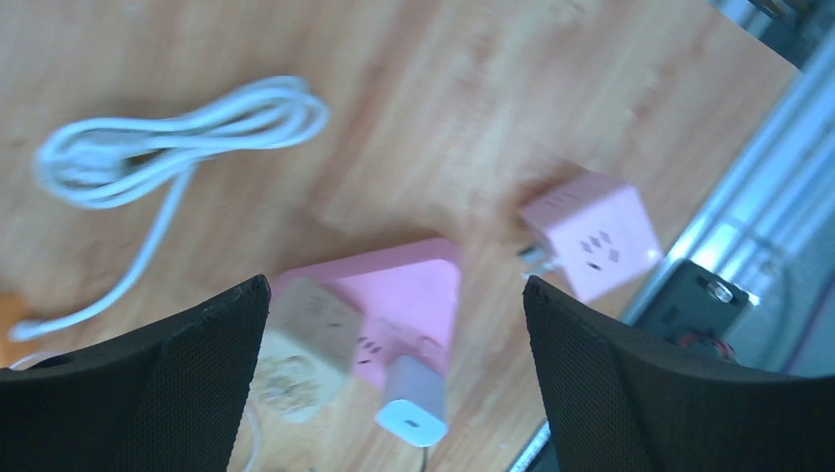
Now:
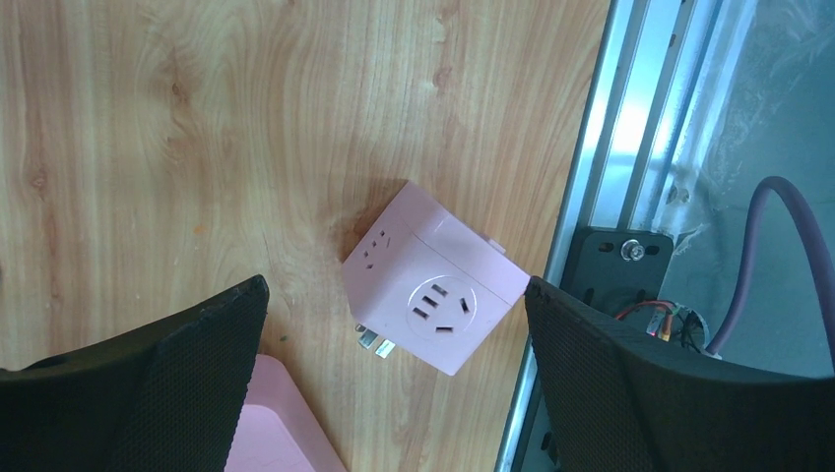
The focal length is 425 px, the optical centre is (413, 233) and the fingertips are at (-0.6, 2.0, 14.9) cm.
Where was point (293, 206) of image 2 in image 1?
[509, 154]
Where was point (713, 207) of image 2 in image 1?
[789, 289]
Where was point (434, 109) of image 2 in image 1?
[627, 131]
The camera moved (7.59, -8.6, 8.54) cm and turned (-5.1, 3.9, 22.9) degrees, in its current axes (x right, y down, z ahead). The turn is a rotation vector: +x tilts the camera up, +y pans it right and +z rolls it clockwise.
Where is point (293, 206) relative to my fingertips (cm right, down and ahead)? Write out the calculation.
In image 1: (509, 154)
Lens distortion: small
Without the rotation = (509, 154) rotated by (5.1, -3.9, -22.9) degrees = (436, 90)
Parallax in x = 436 − 293 = 143 px
Pixels from centre = 436 − 413 = 23 px
Depth = (focal length × move right − pixels from centre × move ahead) ÷ parallax = (425 × 7.59 − 23 × 8.54) ÷ 143 = (3225.75 − 196.42) ÷ 143 = 3029.33 ÷ 143 = 21.2 cm
Right of the camera = (x − centre x) × depth ÷ focal length = (293 − 413) × 21.2 ÷ 425 = -6.0 cm
Down from the camera = (y − centre y) × depth ÷ focal length = (206 − 233) × 21.2 ÷ 425 = -1.3 cm
Offset = (right, down, depth) − fingertips = (-6.0, -1.3, 21.2) − (-0.6, 2.0, 14.9) = (-5.4, -3.3, 6.3) cm
Is that point where the fingertips would close? no
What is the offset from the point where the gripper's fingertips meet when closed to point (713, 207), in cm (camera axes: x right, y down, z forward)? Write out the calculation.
In image 1: (789, 289)
Lens distortion: small
Without the rotation = (789, 289) rotated by (5.1, -3.9, -22.9) degrees = (729, 112)
Parallax in y = 112 − 207 = -95 px
Pixels from centre = 112 − 233 = -121 px
Depth = (focal length × move down − pixels from centre × move ahead) ÷ parallax = (425 × (-8.6) − (-121) × 8.54) ÷ (-95) = (-3655 − (-1033.34)) ÷ (-95) = -2621.66 ÷ (-95) = 27.6 cm
Right of the camera ≈ 19.7 cm
Down from the camera ≈ -1.7 cm
Offset = (right, down, depth) − fingertips = (19.7, -1.7, 27.6) − (-0.6, 2.0, 14.9) = (20.3, -3.7, 12.7) cm
Is that point where the fingertips would close? no
